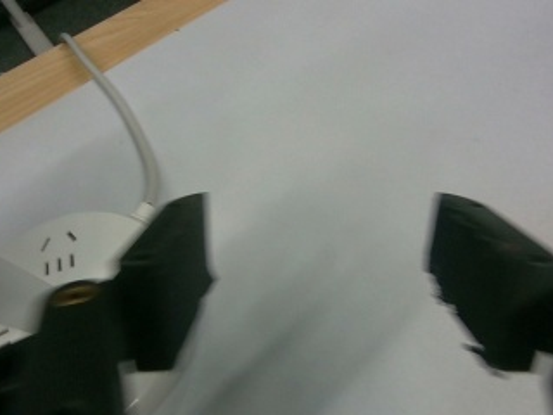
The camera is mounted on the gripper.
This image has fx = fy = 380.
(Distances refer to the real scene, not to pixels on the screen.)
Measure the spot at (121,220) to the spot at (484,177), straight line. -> 8.5 inches
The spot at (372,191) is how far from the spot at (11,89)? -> 12.7 inches
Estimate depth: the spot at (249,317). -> 7.9 inches
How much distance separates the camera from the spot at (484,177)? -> 9.1 inches
